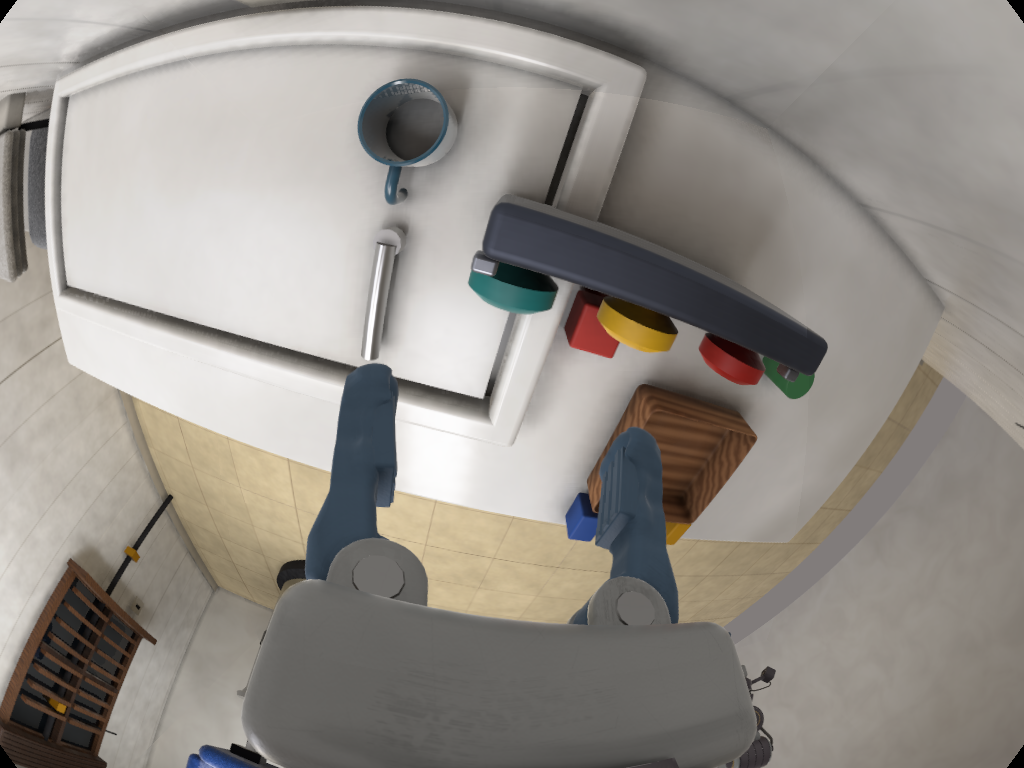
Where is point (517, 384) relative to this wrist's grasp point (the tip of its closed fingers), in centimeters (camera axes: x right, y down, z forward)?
(0.8, -1.2, 27.1)

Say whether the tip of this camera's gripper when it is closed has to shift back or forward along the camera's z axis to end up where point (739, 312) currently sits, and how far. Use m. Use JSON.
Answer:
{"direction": "forward", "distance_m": 0.093}

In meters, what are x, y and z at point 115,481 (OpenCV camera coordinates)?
(-2.515, 0.618, 1.380)

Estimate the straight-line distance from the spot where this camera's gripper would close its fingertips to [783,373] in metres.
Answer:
0.26

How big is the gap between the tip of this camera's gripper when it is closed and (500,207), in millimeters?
128

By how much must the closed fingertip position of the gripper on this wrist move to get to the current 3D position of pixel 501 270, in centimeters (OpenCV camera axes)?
(-0.6, -9.4, 13.9)

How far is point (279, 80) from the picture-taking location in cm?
23.8

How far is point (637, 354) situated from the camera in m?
0.43

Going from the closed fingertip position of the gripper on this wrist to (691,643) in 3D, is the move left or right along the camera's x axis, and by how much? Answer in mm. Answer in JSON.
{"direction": "right", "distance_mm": 30}

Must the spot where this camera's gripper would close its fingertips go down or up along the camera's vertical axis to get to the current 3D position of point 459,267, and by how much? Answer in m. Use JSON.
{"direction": "up", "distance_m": 0.125}

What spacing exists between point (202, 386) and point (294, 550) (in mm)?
2246

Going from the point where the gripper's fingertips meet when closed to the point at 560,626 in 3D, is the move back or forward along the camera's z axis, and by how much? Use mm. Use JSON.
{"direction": "back", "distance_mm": 77}

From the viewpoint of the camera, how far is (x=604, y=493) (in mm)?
112

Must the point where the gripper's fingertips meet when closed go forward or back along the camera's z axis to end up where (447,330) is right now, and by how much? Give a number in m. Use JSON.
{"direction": "forward", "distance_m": 0.262}

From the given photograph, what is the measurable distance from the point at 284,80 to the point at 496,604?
2.82 metres

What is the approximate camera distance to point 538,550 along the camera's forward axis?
1996 mm

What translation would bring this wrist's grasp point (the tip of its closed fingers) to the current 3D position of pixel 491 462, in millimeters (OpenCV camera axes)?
(-27, 96, 395)

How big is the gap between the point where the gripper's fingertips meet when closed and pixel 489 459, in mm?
403

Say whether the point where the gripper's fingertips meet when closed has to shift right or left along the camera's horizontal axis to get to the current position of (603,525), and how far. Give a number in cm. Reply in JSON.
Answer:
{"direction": "right", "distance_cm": 2.7}

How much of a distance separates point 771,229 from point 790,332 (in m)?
0.22
